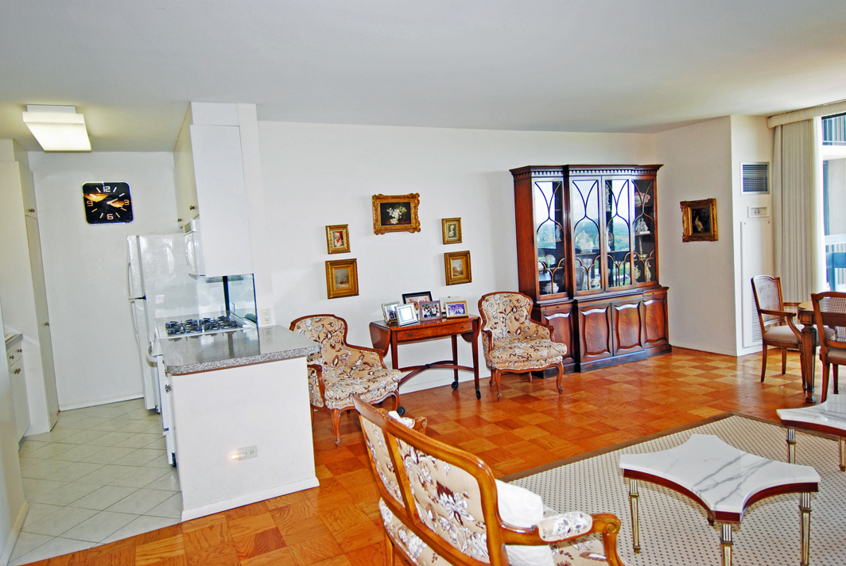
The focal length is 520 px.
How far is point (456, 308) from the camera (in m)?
4.787
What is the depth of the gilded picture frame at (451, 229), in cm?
526.5
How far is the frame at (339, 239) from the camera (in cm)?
475.0
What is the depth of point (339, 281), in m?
4.749
